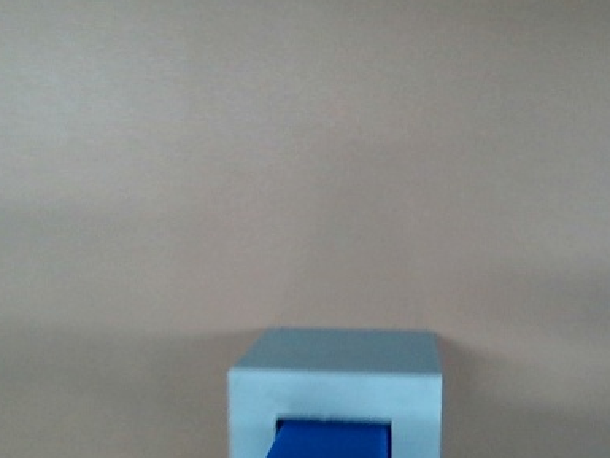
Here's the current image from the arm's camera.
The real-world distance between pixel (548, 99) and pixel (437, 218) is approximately 8.2 centimeters.
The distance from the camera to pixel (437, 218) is 32.3 centimeters.
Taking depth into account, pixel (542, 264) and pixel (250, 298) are 15.8 centimeters apart.
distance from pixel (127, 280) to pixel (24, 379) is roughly 9.1 centimeters
